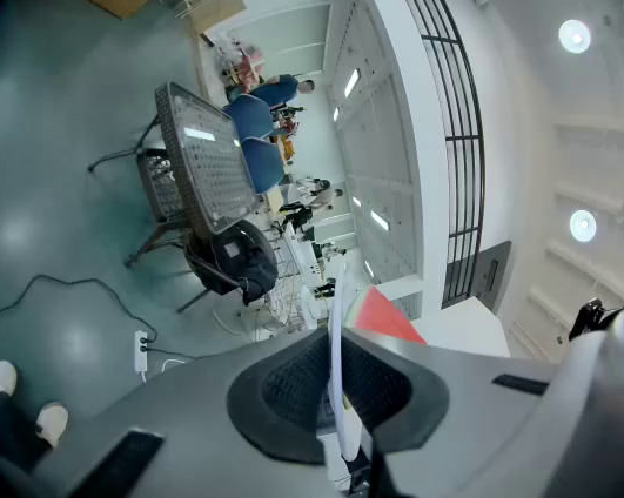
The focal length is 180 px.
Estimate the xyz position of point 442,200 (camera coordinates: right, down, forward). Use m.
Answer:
(1.738, -0.649, 1.964)

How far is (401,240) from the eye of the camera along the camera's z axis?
369.2 cm

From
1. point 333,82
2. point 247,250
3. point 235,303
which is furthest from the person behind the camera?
point 333,82

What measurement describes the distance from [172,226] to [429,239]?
277.1 cm

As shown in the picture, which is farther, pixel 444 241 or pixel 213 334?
pixel 444 241

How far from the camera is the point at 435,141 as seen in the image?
163.9cm

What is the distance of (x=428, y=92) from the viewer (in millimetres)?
1373

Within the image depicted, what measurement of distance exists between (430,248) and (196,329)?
9.413ft

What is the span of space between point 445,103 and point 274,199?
2644 mm

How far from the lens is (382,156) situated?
3.33 metres

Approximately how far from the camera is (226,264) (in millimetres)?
910

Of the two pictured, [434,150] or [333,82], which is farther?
[333,82]

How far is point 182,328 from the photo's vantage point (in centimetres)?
92.2

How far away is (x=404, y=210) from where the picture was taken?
122.33 inches

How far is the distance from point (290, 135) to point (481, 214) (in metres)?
5.37

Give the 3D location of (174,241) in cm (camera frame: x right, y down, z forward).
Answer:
(-65.9, -3.1, 74.6)

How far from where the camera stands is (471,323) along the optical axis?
2355mm

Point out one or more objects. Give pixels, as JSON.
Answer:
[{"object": "watermelon slice", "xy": [384, 316]}]
